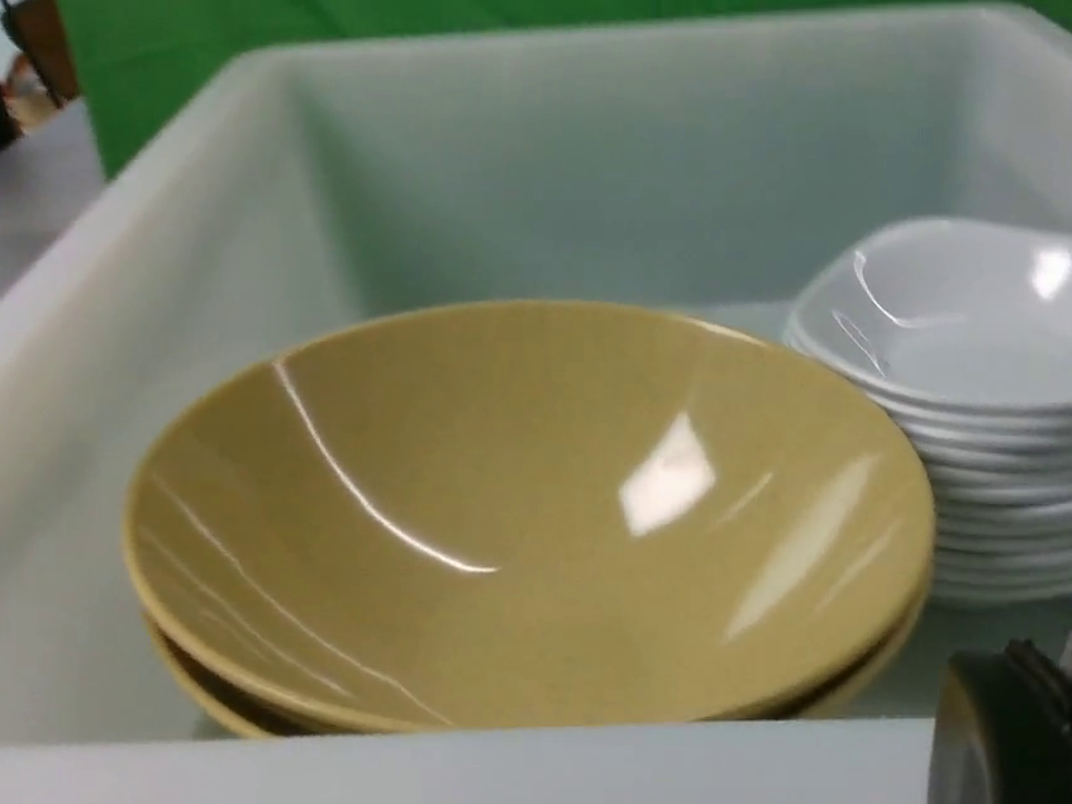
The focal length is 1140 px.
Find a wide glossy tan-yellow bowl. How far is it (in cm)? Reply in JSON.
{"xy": [528, 513], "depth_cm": 40.3}
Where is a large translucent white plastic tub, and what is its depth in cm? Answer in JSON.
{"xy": [646, 165], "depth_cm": 59.2}
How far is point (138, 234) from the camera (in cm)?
38.5
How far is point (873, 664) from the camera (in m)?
0.266
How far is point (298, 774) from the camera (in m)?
0.169
